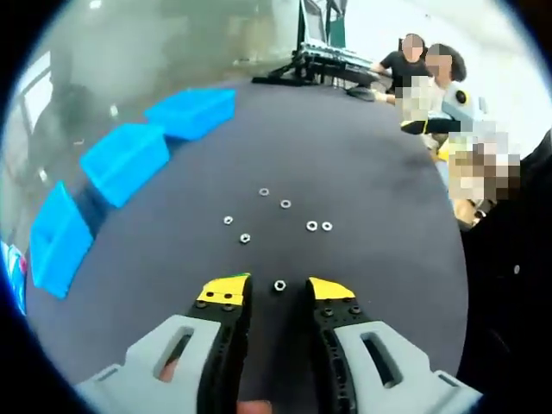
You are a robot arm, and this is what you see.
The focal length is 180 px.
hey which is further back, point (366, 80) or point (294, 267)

point (366, 80)

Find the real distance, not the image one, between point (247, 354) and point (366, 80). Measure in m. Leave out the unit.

1.750

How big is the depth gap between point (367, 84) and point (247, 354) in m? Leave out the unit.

1.142

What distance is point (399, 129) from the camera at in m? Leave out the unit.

0.345

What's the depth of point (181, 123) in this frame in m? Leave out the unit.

0.241

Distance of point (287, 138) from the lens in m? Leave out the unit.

0.267

